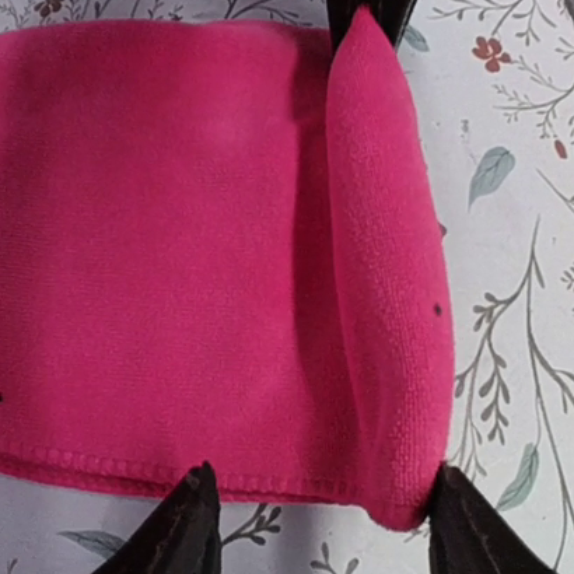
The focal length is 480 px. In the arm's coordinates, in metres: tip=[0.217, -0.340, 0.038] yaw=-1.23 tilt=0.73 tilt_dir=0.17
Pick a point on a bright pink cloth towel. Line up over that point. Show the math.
Bright pink cloth towel: pixel (161, 254)
Spot straight below the gripper: (311, 468)
Error right in the picture: about -0.041 m
Error up in the picture: about 0.056 m
Picture right, in the arm's axes = (cos(yaw), sin(yaw)) = (cos(-1.23), sin(-1.23)) = (0.334, -0.942)
Picture up, in the arm's axes = (-sin(yaw), cos(yaw)) = (0.942, 0.334)
Move = error right * picture right + error up * picture up = -0.041 * (0.334, -0.942) + 0.056 * (0.942, 0.334) = (0.039, 0.057) m
Goal = tip + move = (0.217, -0.340) + (0.039, 0.057) = (0.256, -0.283) m
Length of the move = sqrt(0.039^2 + 0.057^2) = 0.069 m
Lined up before the move (within 0.02 m)? 0.069 >= 0.02, so no
